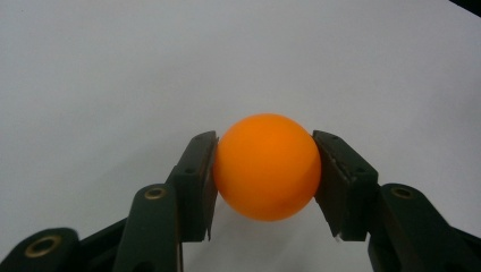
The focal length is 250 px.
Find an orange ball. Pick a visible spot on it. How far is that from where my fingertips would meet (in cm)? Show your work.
Where the fingertips would meet: pixel (261, 152), depth ≈ 11.4 cm
Orange ball: pixel (268, 158), depth ≈ 6.7 cm
Ahead = object depth - fingertip depth = 6.7 - 11.4 = -4.7 cm
Right of the fingertips ≈ -0.2 cm
Down from the fingertips ≈ -0.2 cm
Total distance = sqrt(ahead^2 + right^2 + down^2) = sqrt((-4.7)^2 + (-0.2)^2 + (-0.2)^2) = 4.7 cm
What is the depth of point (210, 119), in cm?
16.5
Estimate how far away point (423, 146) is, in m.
0.18
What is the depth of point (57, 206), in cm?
12.5
